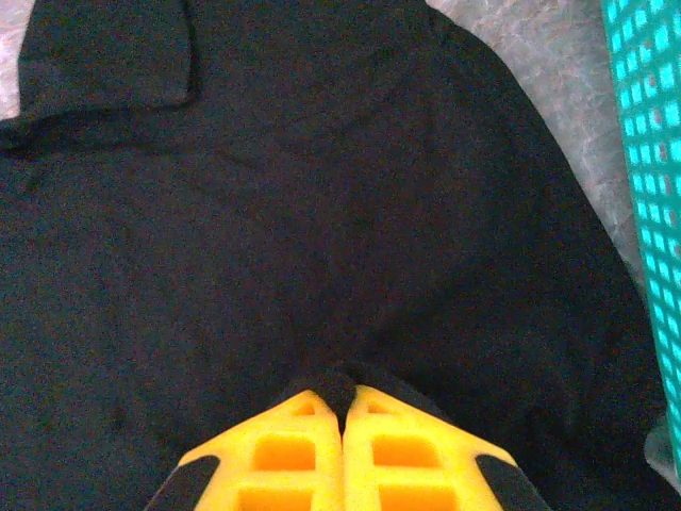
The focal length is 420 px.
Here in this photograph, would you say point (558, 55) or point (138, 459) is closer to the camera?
point (558, 55)

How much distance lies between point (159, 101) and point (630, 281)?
0.232m

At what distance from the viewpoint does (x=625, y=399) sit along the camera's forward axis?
0.613 feet

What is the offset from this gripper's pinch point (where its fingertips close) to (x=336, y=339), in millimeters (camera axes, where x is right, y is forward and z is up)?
(-4, 111, -7)

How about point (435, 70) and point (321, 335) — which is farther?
point (321, 335)

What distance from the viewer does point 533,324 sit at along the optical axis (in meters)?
0.190

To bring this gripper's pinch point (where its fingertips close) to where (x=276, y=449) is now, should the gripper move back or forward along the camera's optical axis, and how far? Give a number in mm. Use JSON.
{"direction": "back", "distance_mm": 21}

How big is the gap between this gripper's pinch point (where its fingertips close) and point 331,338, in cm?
11.1

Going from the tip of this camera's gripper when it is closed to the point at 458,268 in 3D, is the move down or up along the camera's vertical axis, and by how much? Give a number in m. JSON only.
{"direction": "up", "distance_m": 0.027}

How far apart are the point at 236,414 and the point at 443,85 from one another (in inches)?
7.48

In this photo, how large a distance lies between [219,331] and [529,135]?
0.173 meters

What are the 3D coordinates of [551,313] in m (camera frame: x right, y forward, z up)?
(0.094, 0.189, -0.028)

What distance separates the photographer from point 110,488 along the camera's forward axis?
0.234m

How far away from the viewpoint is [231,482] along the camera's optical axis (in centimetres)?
5.8

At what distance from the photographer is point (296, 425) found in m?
0.073

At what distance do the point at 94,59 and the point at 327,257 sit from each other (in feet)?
0.487

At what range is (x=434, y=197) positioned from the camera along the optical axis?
188mm

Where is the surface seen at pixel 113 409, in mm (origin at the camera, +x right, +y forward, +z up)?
(-128, 227, -87)

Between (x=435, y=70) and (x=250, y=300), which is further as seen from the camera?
(x=250, y=300)

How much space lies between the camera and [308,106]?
0.190 meters

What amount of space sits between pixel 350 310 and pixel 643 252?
0.419 ft

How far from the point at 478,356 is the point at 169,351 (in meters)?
0.156

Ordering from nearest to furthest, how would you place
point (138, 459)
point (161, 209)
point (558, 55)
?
point (558, 55), point (161, 209), point (138, 459)

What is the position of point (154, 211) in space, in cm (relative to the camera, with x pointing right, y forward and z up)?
(-9.5, 20.8, 2.0)

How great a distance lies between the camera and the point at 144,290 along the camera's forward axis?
215mm

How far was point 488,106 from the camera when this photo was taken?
0.180 m

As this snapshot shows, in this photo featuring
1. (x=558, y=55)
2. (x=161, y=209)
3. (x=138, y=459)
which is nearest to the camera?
(x=558, y=55)
